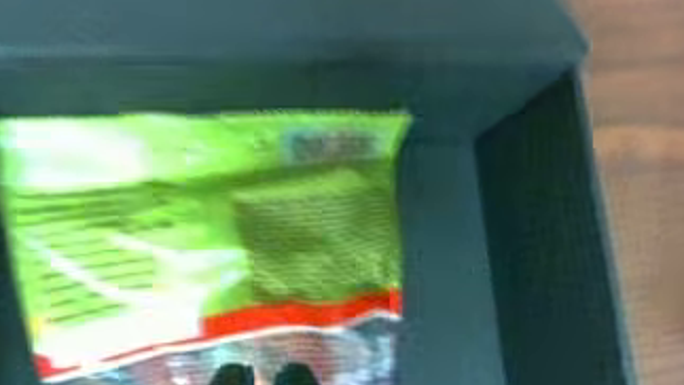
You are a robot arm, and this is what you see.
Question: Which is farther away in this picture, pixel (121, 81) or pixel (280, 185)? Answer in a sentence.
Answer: Pixel (280, 185) is further away.

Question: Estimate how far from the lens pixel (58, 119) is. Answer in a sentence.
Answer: The depth is 0.216 m.

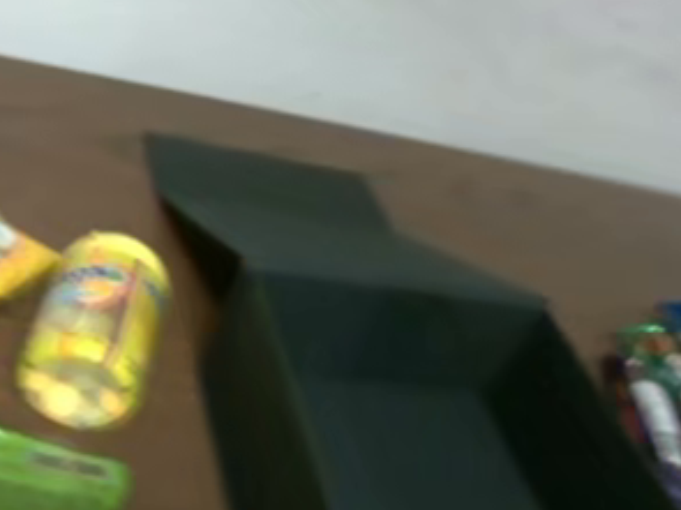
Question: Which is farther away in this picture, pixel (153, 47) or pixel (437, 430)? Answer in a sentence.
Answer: Pixel (153, 47) is further away.

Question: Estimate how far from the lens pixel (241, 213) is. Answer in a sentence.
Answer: The depth is 0.504 m.

